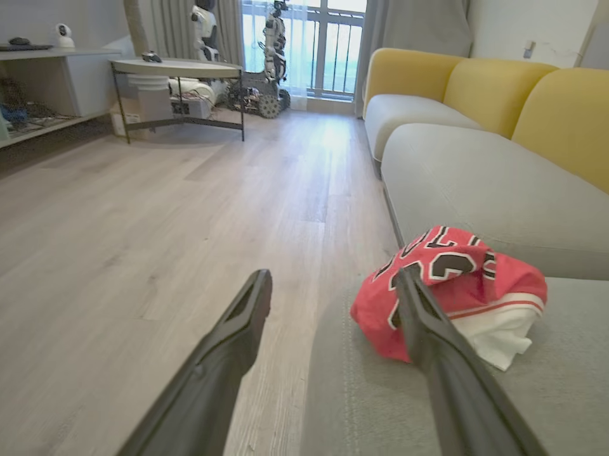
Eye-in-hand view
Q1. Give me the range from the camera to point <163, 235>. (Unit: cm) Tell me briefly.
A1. It's roughly 118.7 cm from the lens.

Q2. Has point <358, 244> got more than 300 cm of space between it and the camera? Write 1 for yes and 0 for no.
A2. 0

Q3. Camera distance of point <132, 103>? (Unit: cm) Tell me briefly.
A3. Approximately 204.7 cm.

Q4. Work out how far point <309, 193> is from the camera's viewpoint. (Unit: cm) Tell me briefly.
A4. It's roughly 156.7 cm from the lens.

